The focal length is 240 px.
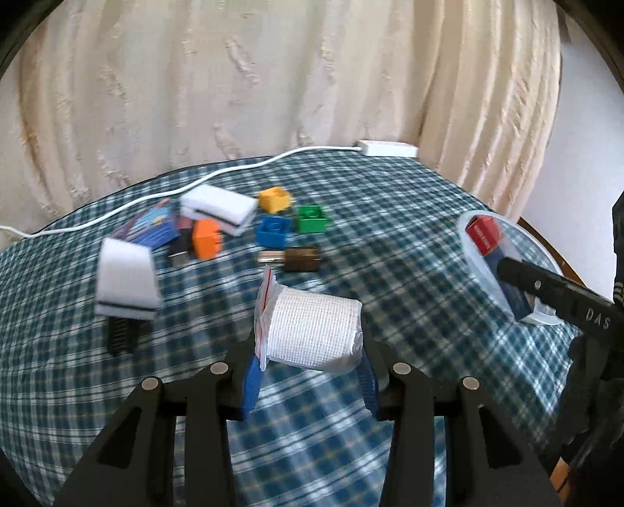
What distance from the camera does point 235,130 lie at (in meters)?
0.40

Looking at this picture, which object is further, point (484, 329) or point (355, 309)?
point (484, 329)

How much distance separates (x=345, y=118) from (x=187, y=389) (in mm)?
557

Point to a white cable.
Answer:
[195, 183]

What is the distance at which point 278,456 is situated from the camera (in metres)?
0.12

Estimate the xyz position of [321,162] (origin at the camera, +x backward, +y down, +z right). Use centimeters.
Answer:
(-46.2, -20.0, 2.9)

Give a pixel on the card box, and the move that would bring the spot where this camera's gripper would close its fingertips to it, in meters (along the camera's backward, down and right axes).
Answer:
(485, 238), offset (-0.017, -0.052, 0.138)

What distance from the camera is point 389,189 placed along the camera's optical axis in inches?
15.45

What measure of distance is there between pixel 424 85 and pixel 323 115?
288 millimetres

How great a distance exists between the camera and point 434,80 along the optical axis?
404mm

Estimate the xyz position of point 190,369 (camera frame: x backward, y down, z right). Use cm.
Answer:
(-15.5, 8.4, -9.1)

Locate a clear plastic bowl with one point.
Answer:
(476,257)

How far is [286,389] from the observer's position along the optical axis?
0.15 meters

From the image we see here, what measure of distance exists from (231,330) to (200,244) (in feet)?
0.32

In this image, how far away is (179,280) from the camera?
0.22 m

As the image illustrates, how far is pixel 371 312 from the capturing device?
209 mm

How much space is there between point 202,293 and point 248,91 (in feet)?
1.19

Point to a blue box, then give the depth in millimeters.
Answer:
(150, 228), 214 millimeters

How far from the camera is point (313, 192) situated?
0.36 meters

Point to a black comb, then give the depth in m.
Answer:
(120,337), 0.149 m

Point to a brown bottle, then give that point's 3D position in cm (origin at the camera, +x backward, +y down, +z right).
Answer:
(290, 259), at (-22.7, -0.1, -1.7)

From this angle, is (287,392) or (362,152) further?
(362,152)

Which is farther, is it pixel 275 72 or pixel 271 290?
pixel 275 72
